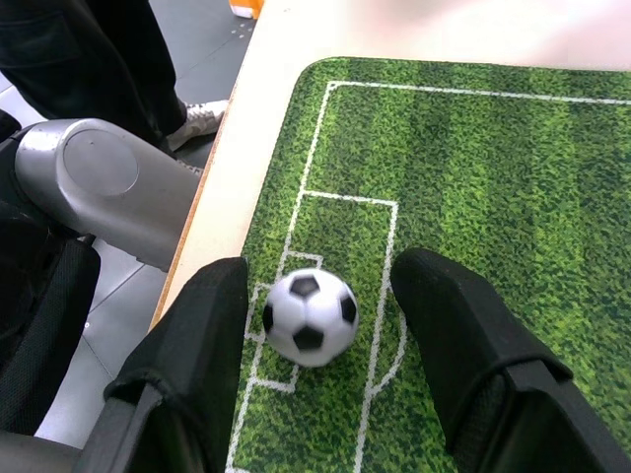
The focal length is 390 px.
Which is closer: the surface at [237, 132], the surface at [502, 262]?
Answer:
surface at [502, 262]
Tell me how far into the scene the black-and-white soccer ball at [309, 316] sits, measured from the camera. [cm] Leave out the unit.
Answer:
8.6
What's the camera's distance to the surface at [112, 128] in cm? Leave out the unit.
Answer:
29.3
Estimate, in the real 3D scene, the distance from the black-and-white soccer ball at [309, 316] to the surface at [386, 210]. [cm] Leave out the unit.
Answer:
4.6
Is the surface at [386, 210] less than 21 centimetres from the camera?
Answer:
yep
